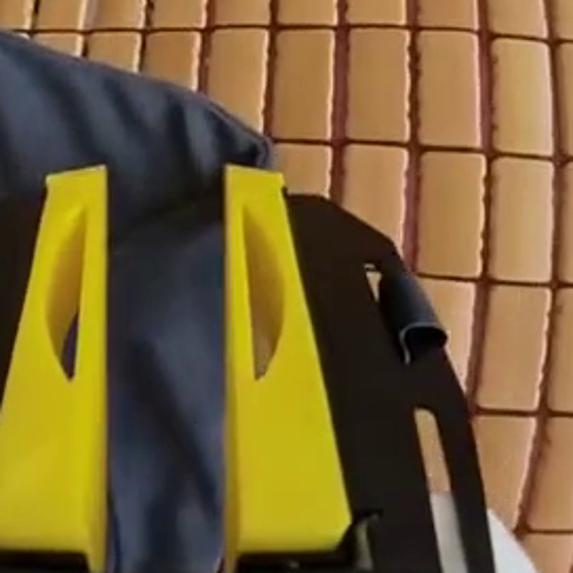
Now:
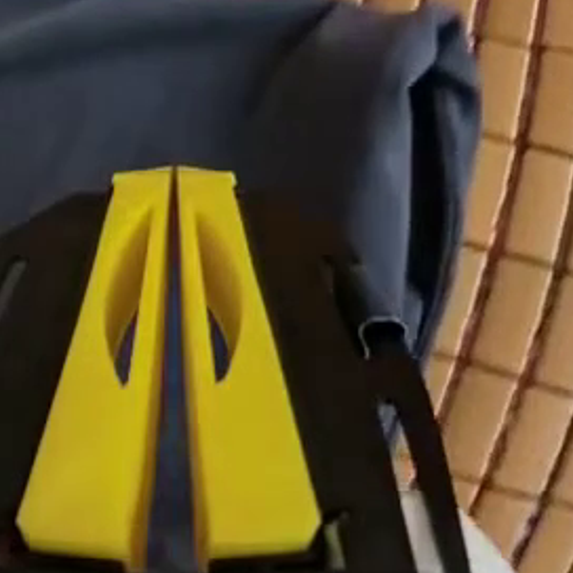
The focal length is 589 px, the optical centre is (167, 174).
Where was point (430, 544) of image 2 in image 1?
on the gripper
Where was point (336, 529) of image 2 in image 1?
on the gripper
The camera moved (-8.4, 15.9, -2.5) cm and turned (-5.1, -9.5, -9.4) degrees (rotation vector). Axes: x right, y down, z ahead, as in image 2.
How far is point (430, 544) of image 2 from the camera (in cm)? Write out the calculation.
Same point in image 1: it moves with the camera, so can't triangulate
Estimated depth ≈ 5.7 cm
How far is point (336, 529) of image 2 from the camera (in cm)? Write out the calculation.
Same point in image 1: it moves with the camera, so can't triangulate
Estimated depth ≈ 5.7 cm
